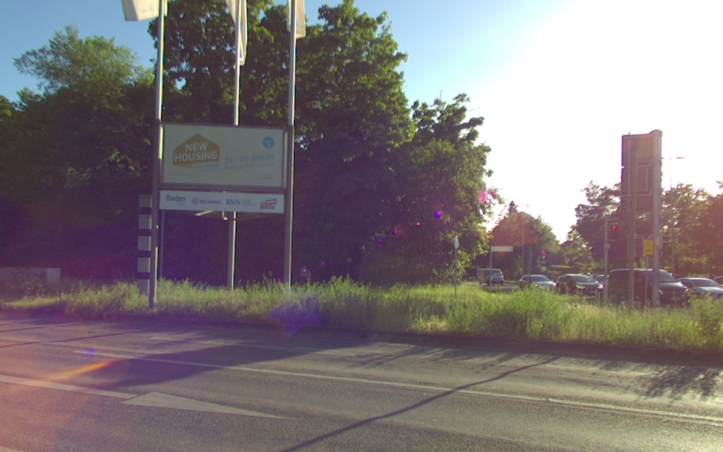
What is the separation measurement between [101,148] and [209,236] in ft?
34.7

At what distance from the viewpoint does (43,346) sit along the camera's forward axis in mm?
9152

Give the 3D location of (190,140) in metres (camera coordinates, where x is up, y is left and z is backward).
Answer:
(2.02, 4.16, -13.83)

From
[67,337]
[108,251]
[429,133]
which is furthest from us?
[429,133]

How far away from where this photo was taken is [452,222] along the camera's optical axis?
3203 centimetres

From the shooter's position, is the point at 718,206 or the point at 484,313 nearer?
the point at 484,313

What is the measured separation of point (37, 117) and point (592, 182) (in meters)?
62.4

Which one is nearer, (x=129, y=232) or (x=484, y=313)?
(x=484, y=313)

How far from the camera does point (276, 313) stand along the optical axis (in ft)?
37.7

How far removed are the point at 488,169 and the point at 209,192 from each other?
102 feet

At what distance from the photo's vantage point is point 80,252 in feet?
120

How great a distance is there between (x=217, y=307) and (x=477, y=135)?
31.2 m

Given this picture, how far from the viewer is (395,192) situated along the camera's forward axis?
107ft

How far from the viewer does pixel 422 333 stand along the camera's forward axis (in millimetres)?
10101

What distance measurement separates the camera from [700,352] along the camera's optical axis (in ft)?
28.0

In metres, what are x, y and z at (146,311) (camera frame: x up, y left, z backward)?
(-1.94, 4.99, -13.03)

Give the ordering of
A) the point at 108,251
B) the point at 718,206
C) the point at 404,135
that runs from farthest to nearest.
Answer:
1. the point at 718,206
2. the point at 108,251
3. the point at 404,135

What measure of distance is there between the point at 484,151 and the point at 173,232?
21.7 meters

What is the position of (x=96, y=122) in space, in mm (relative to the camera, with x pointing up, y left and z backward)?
(6737, 17704, -37687)

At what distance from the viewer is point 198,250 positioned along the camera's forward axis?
33.3 meters

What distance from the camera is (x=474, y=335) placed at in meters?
9.86

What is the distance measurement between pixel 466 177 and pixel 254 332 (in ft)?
80.0
